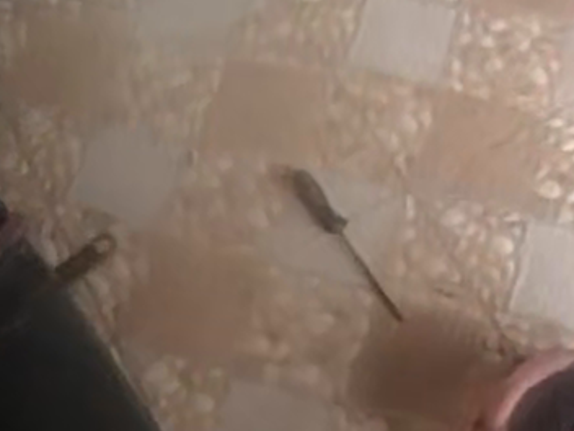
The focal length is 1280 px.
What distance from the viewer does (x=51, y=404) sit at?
126.2 centimetres

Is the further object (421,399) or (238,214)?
(238,214)

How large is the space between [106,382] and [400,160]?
1.732 ft

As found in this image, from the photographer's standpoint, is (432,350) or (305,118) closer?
(432,350)

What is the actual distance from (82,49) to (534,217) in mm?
666

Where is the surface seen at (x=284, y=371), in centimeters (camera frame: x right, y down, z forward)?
(-0.3, 18.3, 150.0)

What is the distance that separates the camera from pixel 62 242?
5.244 ft

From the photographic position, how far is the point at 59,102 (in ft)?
5.830

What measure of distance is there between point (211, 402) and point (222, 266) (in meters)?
0.176

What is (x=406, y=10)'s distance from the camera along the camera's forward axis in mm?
1743

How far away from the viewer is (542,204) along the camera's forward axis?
1.577m

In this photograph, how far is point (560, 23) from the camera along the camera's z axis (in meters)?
1.705

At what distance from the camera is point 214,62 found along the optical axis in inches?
70.18

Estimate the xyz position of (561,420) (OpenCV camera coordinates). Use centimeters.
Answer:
(27.8, 20.7, 128.2)

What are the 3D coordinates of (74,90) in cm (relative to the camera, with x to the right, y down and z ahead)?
(-29.3, -17.2, 177.6)

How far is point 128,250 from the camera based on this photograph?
1.568 meters

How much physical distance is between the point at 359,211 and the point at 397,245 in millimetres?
68

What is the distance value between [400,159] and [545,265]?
23.5cm

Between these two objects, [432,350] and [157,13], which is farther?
[157,13]

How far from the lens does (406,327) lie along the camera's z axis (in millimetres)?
1519

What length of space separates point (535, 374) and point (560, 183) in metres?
0.358
